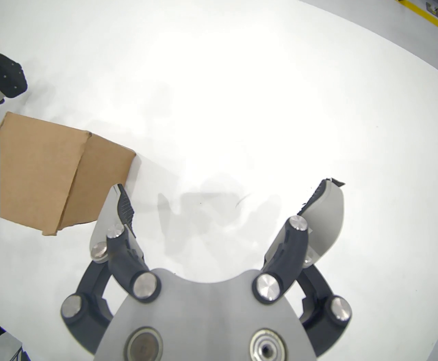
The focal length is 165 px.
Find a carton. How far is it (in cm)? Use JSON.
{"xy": [51, 170], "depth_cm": 11.9}
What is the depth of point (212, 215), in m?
0.19
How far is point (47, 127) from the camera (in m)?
0.12
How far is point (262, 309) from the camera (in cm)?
5.2
